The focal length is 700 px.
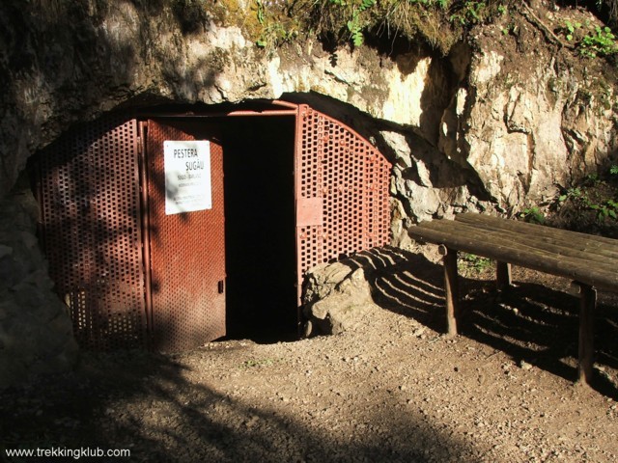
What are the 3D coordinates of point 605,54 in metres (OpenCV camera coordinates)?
(3.05, -1.82, 7.17)

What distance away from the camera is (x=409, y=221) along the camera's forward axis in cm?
788

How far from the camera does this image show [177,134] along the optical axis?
7.25 metres

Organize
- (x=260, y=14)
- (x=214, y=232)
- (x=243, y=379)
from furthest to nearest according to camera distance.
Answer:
1. (x=214, y=232)
2. (x=260, y=14)
3. (x=243, y=379)

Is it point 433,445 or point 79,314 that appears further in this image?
point 79,314

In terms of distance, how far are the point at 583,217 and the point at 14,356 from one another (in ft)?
17.7

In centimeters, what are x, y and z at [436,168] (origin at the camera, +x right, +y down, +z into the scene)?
(141, -70, 769)

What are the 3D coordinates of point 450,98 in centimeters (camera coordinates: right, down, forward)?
(150, -141, 739)

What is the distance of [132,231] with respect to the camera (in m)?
7.00

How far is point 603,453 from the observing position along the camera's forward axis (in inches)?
167

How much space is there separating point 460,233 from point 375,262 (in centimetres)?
175

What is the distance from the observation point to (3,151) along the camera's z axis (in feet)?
18.2

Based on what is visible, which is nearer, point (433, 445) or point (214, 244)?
point (433, 445)

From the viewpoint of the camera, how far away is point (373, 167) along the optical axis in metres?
7.82

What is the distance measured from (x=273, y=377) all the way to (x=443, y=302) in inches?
77.6

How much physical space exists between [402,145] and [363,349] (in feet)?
8.52

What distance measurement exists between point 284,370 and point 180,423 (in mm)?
1234

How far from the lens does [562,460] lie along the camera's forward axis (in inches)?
166

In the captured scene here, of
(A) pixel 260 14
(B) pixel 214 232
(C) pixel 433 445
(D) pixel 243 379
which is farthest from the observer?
(B) pixel 214 232

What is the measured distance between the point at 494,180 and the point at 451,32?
1596 millimetres

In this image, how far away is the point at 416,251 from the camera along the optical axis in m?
7.70

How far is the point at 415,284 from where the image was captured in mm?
7133
